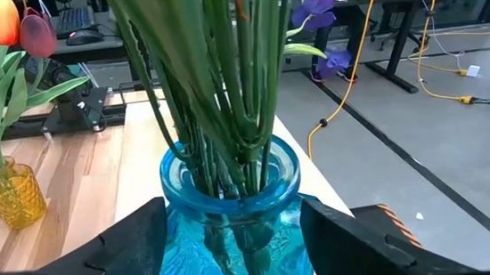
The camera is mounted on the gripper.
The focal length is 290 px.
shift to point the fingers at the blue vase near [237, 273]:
Left by 0.0 in; down by 0.8 in.
